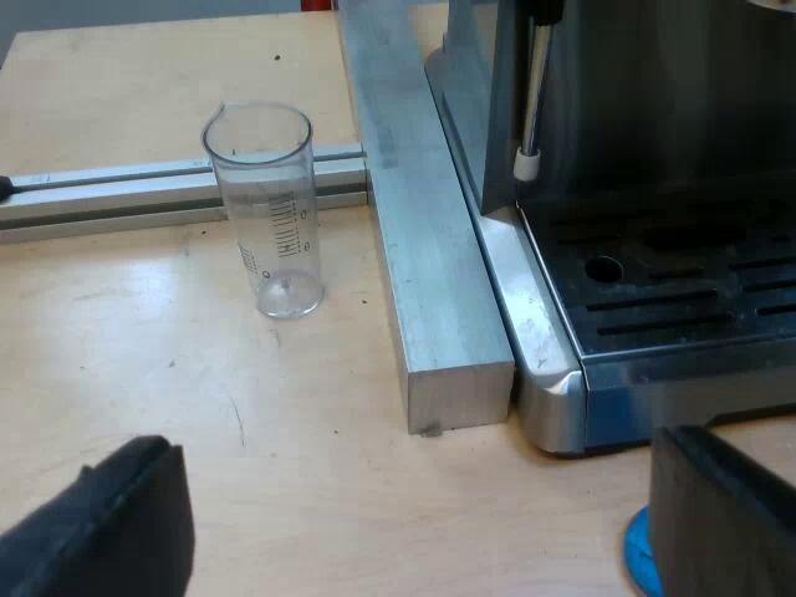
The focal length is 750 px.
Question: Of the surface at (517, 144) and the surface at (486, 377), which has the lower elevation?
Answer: the surface at (486, 377)

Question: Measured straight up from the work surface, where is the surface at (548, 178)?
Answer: about 71mm

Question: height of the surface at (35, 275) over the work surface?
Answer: about 0mm

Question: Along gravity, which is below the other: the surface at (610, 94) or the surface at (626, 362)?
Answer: the surface at (626, 362)

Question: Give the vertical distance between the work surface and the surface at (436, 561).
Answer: about 0mm

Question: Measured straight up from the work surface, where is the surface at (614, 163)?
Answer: about 76mm

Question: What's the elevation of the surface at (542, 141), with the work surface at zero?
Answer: about 95mm

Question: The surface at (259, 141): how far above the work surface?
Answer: about 91mm

